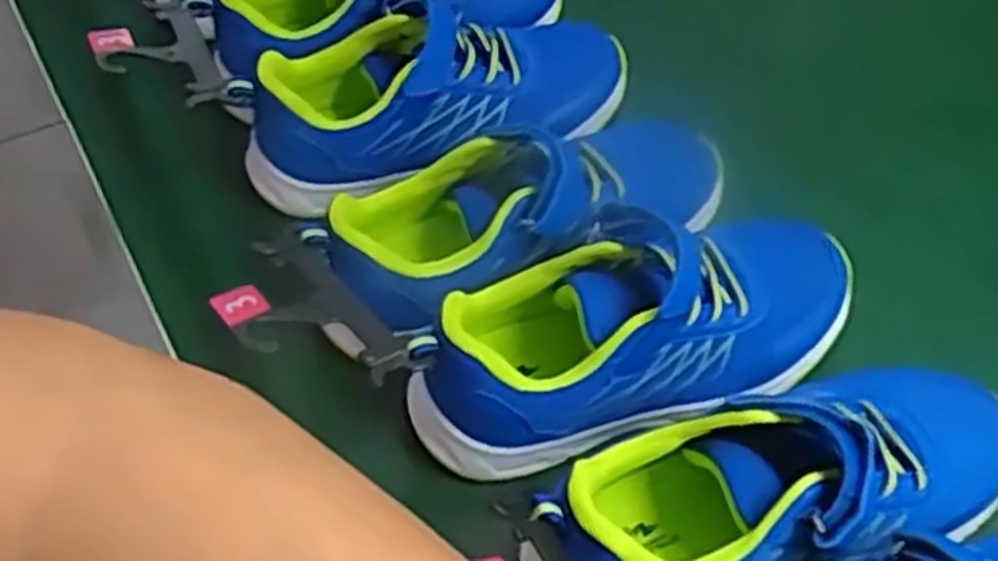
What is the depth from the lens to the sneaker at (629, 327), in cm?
49.0
